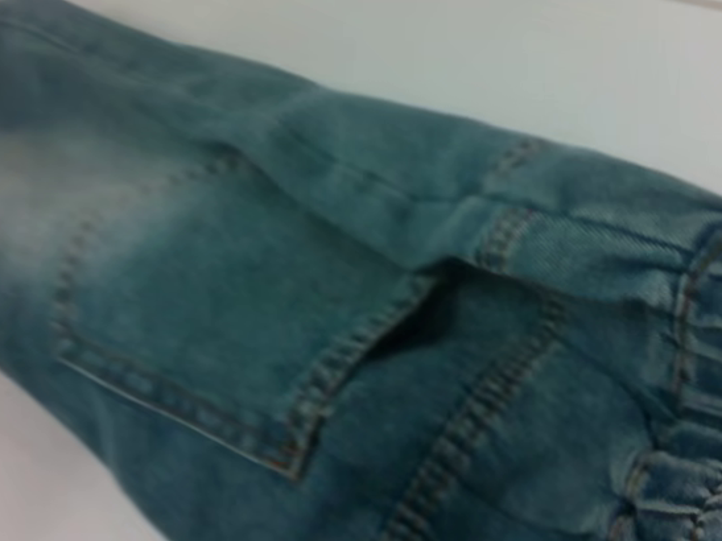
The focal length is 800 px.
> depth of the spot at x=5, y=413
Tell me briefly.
Looks like 344mm.
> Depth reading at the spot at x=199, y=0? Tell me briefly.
Close to 473mm.
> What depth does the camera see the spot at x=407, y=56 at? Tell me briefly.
384mm from the camera.
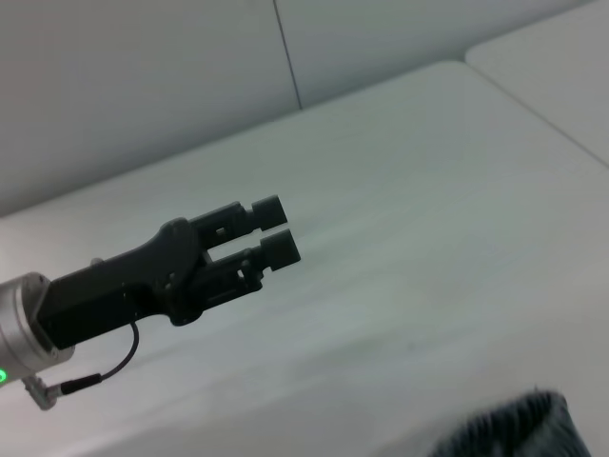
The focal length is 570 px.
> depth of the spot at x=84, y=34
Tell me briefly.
Looks like 569mm.
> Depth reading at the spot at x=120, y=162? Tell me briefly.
Close to 672mm.
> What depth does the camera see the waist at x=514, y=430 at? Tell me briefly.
341mm from the camera.
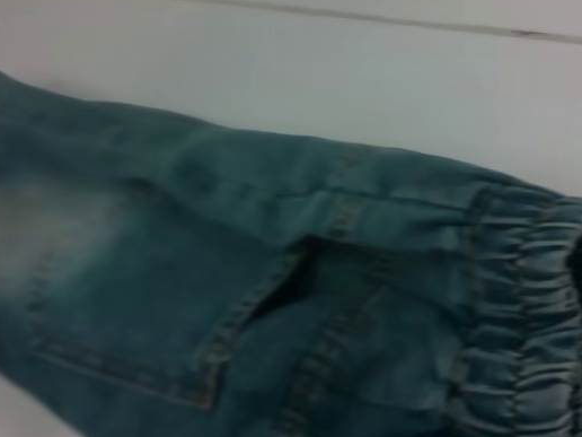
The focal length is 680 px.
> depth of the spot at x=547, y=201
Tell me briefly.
Looks like 286mm.
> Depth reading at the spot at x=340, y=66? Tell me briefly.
Close to 427mm.
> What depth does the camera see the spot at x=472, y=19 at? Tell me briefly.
405mm from the camera.
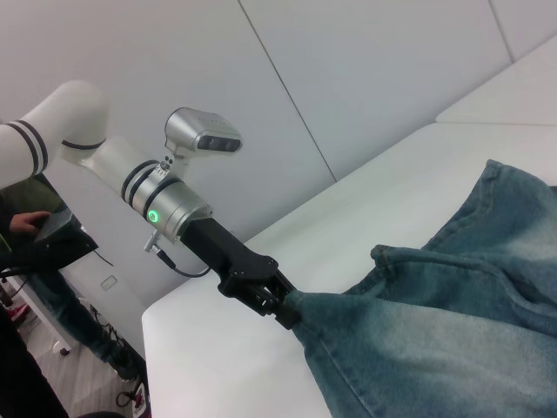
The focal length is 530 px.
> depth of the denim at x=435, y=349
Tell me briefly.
Looks like 426mm.
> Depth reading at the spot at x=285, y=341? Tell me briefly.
Close to 556mm.
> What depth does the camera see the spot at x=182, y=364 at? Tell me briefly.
636mm from the camera.
